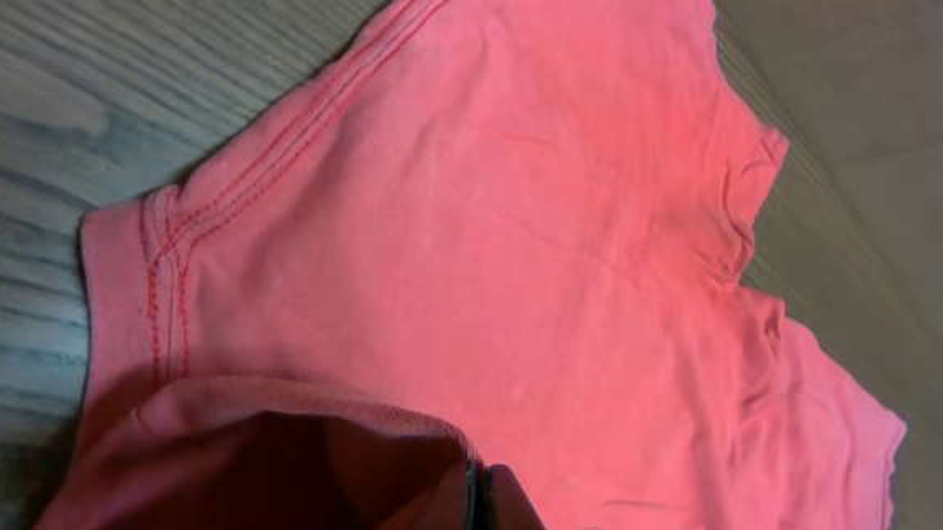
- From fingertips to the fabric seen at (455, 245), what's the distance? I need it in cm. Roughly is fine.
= 12
